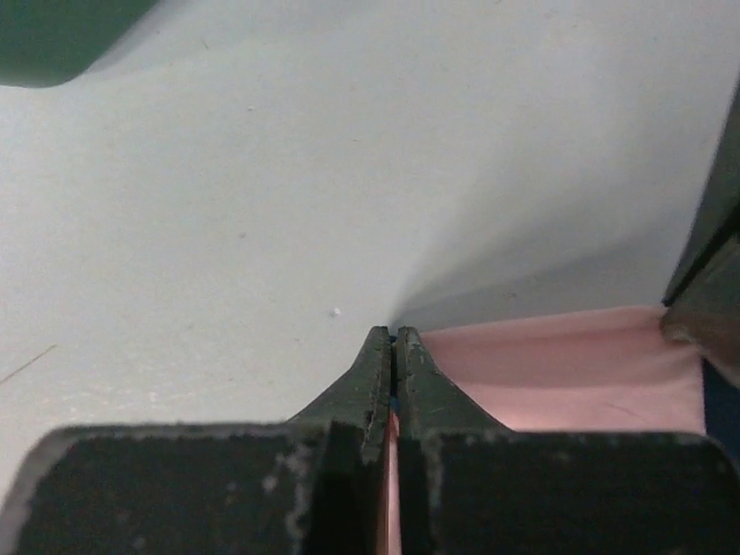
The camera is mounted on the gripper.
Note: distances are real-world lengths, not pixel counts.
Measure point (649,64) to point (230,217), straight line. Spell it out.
one hundred twenty-six millimetres
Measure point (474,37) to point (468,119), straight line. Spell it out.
twenty-one millimetres
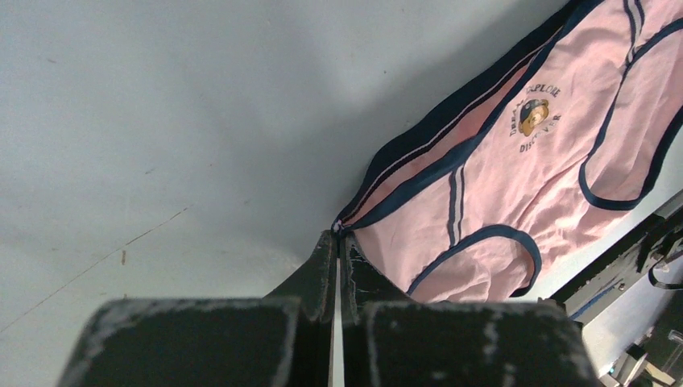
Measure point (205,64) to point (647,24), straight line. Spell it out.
two hundred forty-four millimetres
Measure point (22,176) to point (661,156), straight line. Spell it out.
three hundred eighty-nine millimetres
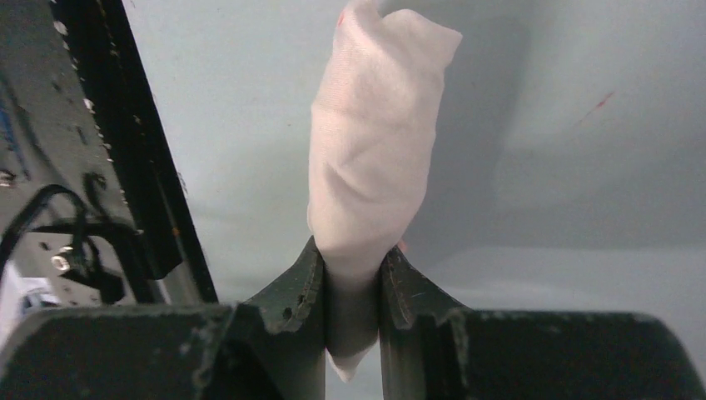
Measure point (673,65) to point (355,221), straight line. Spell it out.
one hundred three millimetres
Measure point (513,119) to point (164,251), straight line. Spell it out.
one hundred ninety-four millimetres
